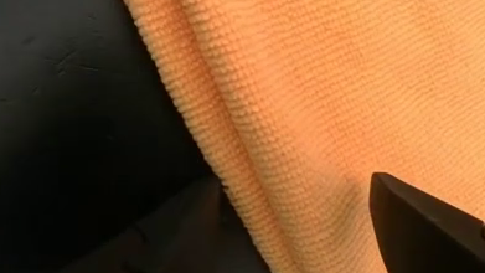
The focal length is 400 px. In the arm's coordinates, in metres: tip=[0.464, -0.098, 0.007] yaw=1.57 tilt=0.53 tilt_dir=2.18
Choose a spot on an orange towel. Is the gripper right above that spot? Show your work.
Orange towel: pixel (401, 35)
Where the gripper would land: (297, 194)
Gap right in the picture ≈ 0.037 m
Gap up in the picture ≈ 0.045 m
Picture right, in the arm's axes = (cos(yaw), sin(yaw)) = (cos(1.57), sin(1.57)) = (0.001, 1.000)
Picture up, in the arm's axes = (-sin(yaw), cos(yaw)) = (-1.000, 0.001)
Move = gap right × picture right + gap up × picture up = 0.037 × (0.001, 1.000) + 0.045 × (-1.000, 0.001) = (-0.045, 0.037) m
New position = tip + move = (0.464, -0.098) + (-0.045, 0.037) = (0.419, -0.061) m
Length of the move = √((-0.045)² + 0.037²) = 0.058 m
Lined up (within 0.02 m)? 0.058 ≥ 0.02, so no
